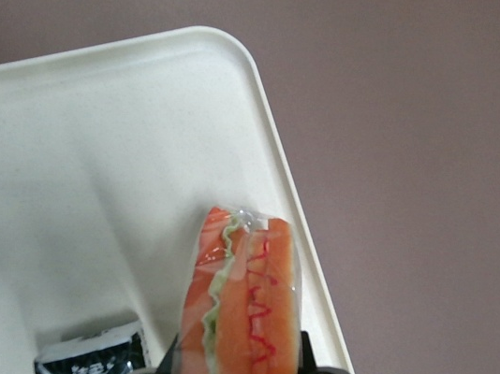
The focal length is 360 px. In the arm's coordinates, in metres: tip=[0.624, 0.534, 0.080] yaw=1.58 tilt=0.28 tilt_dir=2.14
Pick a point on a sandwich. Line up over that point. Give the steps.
Sandwich: at (241, 307)
Going straight down, the gripper lands at: (245, 346)
Offset right in the image ~ -0.006 m
Offset up in the image ~ 0.023 m
Image right, in the arm's axes = (cos(yaw), sin(yaw)) = (cos(1.58), sin(1.58)) = (-0.009, 1.000)
Image up, in the arm's axes = (-sin(yaw), cos(yaw)) = (-1.000, -0.009)
Move = offset right * image right + offset up * image up = -0.006 * (-0.009, 1.000) + 0.023 * (-1.000, -0.009) = (-0.023, -0.006) m
Goal = tip + move = (0.624, 0.534) + (-0.023, -0.006) = (0.601, 0.528) m
Distance to move = sqrt((-0.023)**2 + (-0.006)**2) = 0.024 m
Lined up before the move (within 0.02 m)? 0.024 >= 0.02, so no
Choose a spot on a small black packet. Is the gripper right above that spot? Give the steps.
Small black packet: at (91, 367)
Going straight down, the gripper lands at: (245, 346)
Offset right in the image ~ -0.074 m
Offset up in the image ~ -0.021 m
Image right, in the arm's axes = (cos(yaw), sin(yaw)) = (cos(1.58), sin(1.58)) = (-0.009, 1.000)
Image up, in the arm's axes = (-sin(yaw), cos(yaw)) = (-1.000, -0.009)
Move = offset right * image right + offset up * image up = -0.074 * (-0.009, 1.000) + (-0.021) * (-1.000, -0.009) = (0.022, -0.074) m
Goal = tip + move = (0.624, 0.534) + (0.022, -0.074) = (0.646, 0.460) m
Distance to move = sqrt(0.022**2 + (-0.074)**2) = 0.077 m
Lined up (within 0.02 m)? 0.077 >= 0.02, so no
